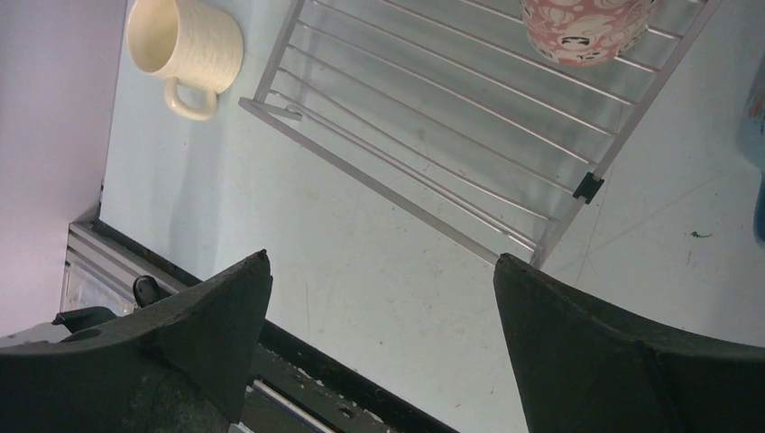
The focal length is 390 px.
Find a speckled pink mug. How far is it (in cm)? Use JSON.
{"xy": [583, 31], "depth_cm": 22.0}
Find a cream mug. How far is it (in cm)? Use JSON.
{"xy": [184, 35], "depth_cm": 40.1}
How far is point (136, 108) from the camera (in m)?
0.568
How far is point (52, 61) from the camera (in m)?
0.567
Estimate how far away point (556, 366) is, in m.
0.096
